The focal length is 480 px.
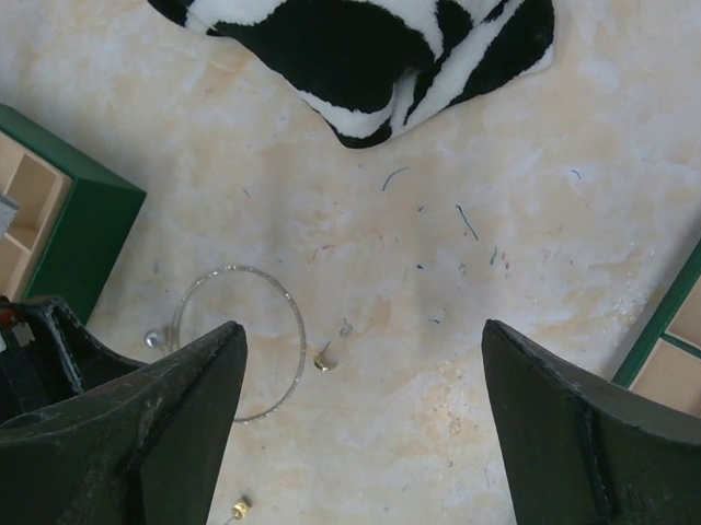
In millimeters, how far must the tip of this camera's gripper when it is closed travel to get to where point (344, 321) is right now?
156

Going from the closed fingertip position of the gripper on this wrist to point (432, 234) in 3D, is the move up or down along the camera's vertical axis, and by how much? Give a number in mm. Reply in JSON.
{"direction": "up", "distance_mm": 38}

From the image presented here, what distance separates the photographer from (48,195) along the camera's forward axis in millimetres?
389

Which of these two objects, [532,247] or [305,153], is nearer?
[532,247]

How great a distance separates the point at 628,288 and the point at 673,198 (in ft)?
0.174

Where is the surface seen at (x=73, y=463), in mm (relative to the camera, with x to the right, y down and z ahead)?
(-37, 27, 64)

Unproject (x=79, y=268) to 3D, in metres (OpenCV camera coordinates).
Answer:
(-0.191, 0.004, 0.344)

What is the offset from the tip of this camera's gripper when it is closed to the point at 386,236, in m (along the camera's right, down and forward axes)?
(0.018, -0.038, 0.147)

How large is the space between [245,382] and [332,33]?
0.224m

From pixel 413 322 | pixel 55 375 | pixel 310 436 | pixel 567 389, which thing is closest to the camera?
pixel 567 389

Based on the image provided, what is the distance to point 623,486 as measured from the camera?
0.065m

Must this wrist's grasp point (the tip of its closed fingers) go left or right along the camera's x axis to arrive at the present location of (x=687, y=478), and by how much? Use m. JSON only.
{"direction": "right", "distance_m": 0.035}

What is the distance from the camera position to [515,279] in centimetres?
26.8

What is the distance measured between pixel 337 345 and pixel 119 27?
30.3cm

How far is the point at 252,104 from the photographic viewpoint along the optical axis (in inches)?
13.16

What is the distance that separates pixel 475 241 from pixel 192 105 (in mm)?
228

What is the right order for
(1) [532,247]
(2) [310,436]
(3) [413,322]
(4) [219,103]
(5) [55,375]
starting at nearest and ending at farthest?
(5) [55,375], (1) [532,247], (3) [413,322], (2) [310,436], (4) [219,103]

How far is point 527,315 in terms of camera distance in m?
0.265

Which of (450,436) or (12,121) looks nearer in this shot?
(450,436)

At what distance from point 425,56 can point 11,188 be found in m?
0.322

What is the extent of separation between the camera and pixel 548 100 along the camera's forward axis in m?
0.266

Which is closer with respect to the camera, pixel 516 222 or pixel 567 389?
pixel 567 389

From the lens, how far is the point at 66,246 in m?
0.326

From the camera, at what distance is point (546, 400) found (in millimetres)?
95

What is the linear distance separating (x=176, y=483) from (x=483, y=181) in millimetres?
232

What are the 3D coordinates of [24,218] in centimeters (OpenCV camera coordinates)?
(-25.5, -3.5, 38.2)

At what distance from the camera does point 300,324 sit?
0.314 m
